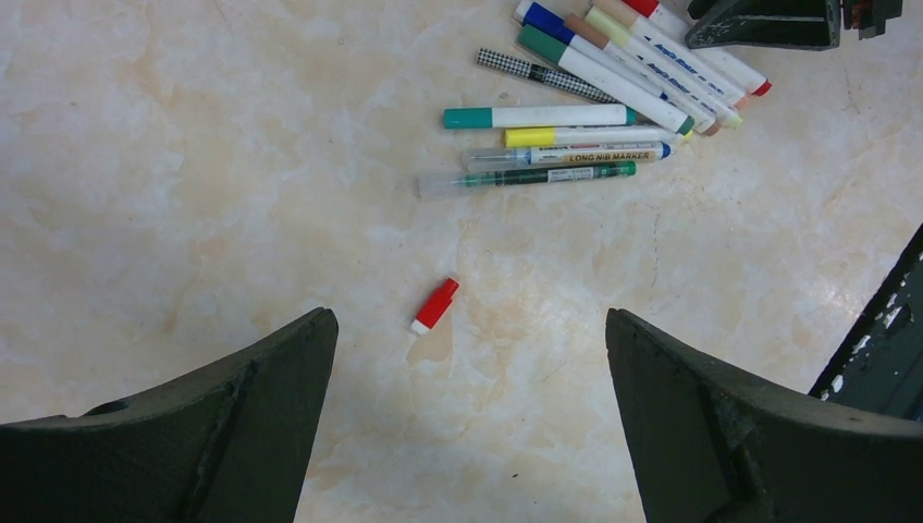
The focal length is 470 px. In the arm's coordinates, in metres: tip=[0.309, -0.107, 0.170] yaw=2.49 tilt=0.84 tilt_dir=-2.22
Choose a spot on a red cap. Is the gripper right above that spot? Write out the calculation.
Red cap: pixel (437, 304)
Where the gripper would land: (471, 282)
Offset right in the picture ≈ -0.022 m
Offset up in the picture ≈ -0.013 m
Picture right, in the arm's axes = (cos(yaw), sin(yaw)) = (cos(2.49), sin(2.49)) = (-0.795, 0.606)
Picture up, in the arm's axes = (-sin(yaw), cos(yaw)) = (-0.606, -0.795)
Move = offset right · picture right + offset up · picture up = -0.022 · (-0.795, 0.606) + (-0.013) · (-0.606, -0.795) = (0.025, -0.003) m
Goal = tip + move = (0.309, -0.107) + (0.025, -0.003) = (0.334, -0.110) m
Length of the move = √(0.025² + (-0.003)²) = 0.025 m
Lined up (within 0.02 m)? 0.025 ≥ 0.02, so no
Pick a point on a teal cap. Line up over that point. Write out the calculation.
Teal cap: pixel (466, 117)
Where the gripper would land: (471, 282)
Offset right in the picture ≈ -0.003 m
Offset up in the picture ≈ 0.105 m
Picture right, in the arm's axes = (cos(yaw), sin(yaw)) = (cos(2.49), sin(2.49)) = (-0.795, 0.606)
Picture up, in the arm's axes = (-sin(yaw), cos(yaw)) = (-0.606, -0.795)
Move = offset right · picture right + offset up · picture up = -0.003 · (-0.795, 0.606) + 0.105 · (-0.606, -0.795) = (-0.061, -0.085) m
Goal = tip + move = (0.309, -0.107) + (-0.061, -0.085) = (0.248, -0.192) m
Length of the move = √((-0.061)² + (-0.085)²) = 0.105 m
Already lined up (within 0.02 m)? 0.105 ≥ 0.02, so no
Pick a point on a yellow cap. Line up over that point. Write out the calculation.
Yellow cap: pixel (533, 136)
Where the gripper would land: (471, 282)
Offset right in the picture ≈ 0.040 m
Offset up in the picture ≈ 0.093 m
Picture right, in the arm's axes = (cos(yaw), sin(yaw)) = (cos(2.49), sin(2.49)) = (-0.795, 0.606)
Picture up, in the arm's axes = (-sin(yaw), cos(yaw)) = (-0.606, -0.795)
Move = offset right · picture right + offset up · picture up = 0.040 · (-0.795, 0.606) + 0.093 · (-0.606, -0.795) = (-0.088, -0.050) m
Goal = tip + move = (0.309, -0.107) + (-0.088, -0.050) = (0.221, -0.157) m
Length of the move = √((-0.088)² + (-0.050)²) = 0.101 m
Already lined up (within 0.02 m)? 0.101 ≥ 0.02, so no
